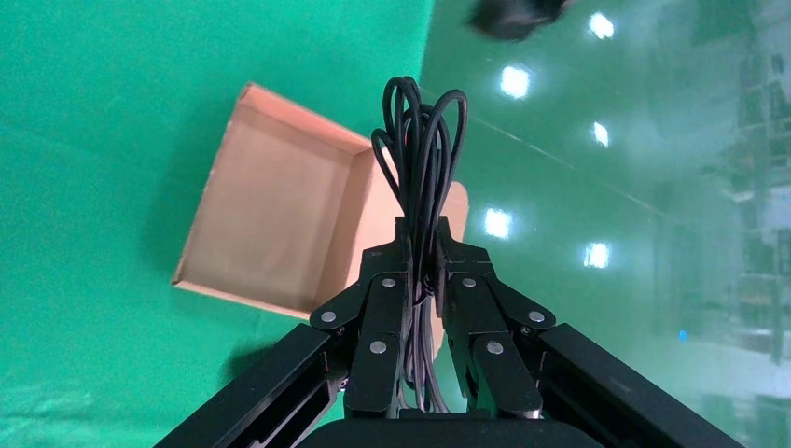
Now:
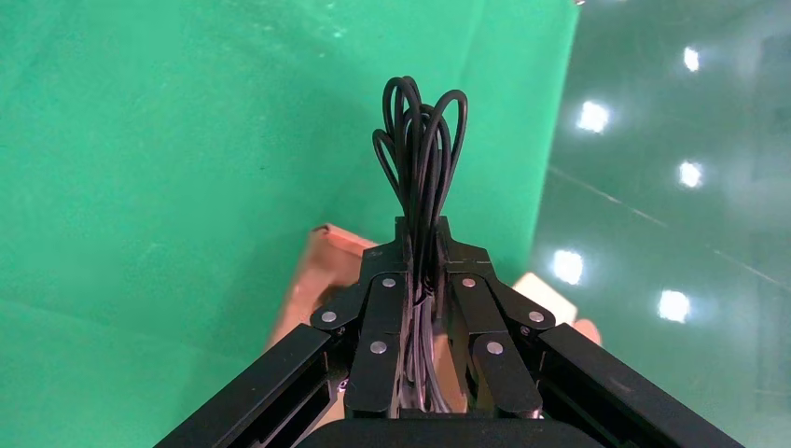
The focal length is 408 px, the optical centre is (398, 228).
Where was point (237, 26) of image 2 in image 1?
out of view
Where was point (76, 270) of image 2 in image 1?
[61, 122]
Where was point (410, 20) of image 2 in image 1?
out of view
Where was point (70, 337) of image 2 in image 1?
[63, 169]
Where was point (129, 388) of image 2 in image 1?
[111, 207]
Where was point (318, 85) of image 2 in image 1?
out of view
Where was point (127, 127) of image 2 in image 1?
[84, 22]
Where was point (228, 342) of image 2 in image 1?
[182, 180]
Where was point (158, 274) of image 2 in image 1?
[123, 130]
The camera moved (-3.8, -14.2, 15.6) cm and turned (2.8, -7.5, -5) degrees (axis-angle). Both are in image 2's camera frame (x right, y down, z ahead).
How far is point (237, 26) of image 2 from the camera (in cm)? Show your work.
In image 1: out of view, so can't triangulate
Estimated depth ≈ 37.3 cm
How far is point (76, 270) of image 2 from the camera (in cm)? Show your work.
In image 1: (61, 122)
Lens distortion: small
With the camera's turn undone = (61, 122) rotated by (-2.8, 7.5, 5) degrees = (154, 128)
Parallax in y = 128 - 270 = -142 px
Pixels from centre = 128 - 228 = -100 px
Depth = (focal length · move down - pixels from centre · move ahead) / parallax = (408 · (-14.2) - (-100) · 15.6) / (-142) = (-5793.6 - (-1560)) / (-142) = -4233.6 / (-142) = 29.8 cm
